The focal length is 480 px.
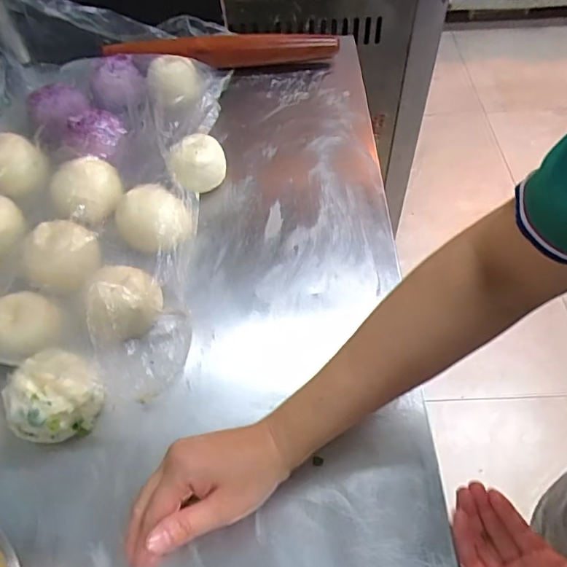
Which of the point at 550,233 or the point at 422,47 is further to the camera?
the point at 422,47

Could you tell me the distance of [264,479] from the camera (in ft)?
1.138

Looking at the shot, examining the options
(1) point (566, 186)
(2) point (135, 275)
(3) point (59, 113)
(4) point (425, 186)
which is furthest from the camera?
(4) point (425, 186)

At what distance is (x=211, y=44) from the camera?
2.335ft

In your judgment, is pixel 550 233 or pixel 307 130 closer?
pixel 550 233

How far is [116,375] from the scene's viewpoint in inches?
15.97

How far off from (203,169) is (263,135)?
114mm

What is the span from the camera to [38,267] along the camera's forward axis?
47.6cm

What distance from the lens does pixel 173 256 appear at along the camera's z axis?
50.4cm

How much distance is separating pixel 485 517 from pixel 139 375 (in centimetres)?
30.7

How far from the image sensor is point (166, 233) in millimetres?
500

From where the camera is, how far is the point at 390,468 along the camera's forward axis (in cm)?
39.2

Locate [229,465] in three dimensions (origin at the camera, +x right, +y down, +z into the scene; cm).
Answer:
(-3.9, 13.1, 34.4)

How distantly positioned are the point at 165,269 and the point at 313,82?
0.383m

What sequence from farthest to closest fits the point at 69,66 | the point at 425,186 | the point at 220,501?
the point at 425,186, the point at 69,66, the point at 220,501

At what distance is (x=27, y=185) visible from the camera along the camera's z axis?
568mm

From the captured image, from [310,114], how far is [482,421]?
3.248 feet

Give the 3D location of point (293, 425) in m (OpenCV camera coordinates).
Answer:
(0.007, 0.106, 0.357)

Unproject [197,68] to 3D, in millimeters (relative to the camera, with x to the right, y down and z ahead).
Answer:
(-124, -310, 692)

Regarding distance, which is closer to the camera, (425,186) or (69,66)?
(69,66)

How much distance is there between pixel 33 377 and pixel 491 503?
386 millimetres

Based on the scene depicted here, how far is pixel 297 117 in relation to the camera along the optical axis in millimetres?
654

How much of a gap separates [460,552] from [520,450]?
103.8cm
